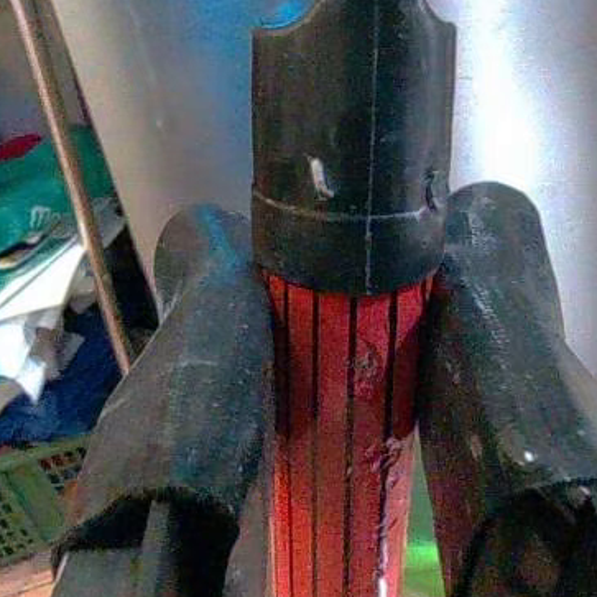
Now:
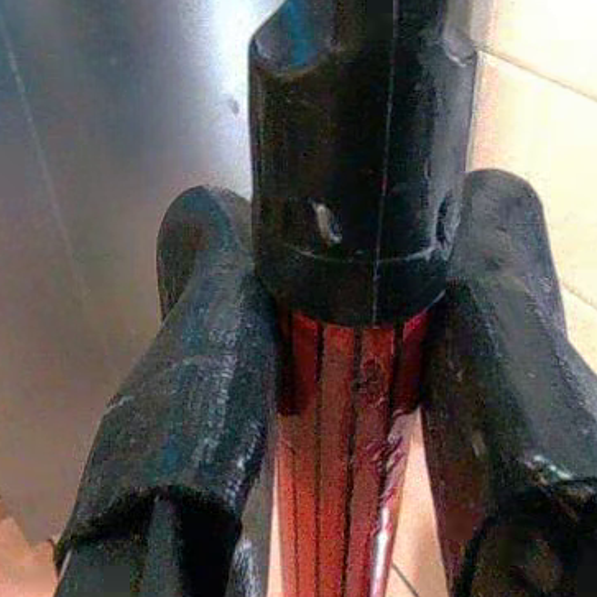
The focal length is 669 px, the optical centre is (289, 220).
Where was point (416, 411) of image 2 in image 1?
on the gripper
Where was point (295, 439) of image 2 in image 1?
on the gripper
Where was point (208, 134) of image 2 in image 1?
hidden
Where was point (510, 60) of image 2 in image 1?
out of view
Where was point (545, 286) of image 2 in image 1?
on the gripper
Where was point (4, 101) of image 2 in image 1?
hidden
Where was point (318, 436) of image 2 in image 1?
on the gripper
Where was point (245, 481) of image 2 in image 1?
on the gripper
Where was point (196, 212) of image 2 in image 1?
on the gripper
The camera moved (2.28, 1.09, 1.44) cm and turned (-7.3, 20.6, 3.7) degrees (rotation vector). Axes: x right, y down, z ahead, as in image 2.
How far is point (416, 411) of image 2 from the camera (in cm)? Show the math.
In image 1: it moves with the camera, so can't triangulate
Depth ≈ 8.7 cm
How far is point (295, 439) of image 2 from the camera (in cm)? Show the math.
In image 1: it moves with the camera, so can't triangulate
Depth ≈ 9.4 cm
